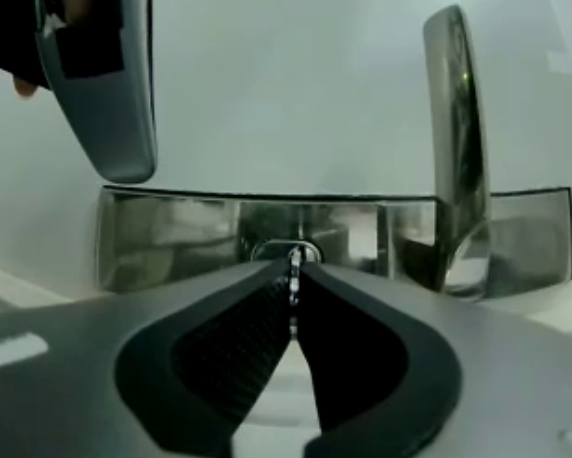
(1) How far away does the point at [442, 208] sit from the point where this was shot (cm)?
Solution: ~11.5 cm
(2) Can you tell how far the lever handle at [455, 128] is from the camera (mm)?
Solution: ~102 mm
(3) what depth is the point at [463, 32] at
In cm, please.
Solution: ~8.9 cm
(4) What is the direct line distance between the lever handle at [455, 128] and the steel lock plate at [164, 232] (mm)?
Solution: ~171 mm
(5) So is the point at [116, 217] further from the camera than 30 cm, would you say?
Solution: no
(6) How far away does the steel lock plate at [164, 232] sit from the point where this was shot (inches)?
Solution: ~6.9 in
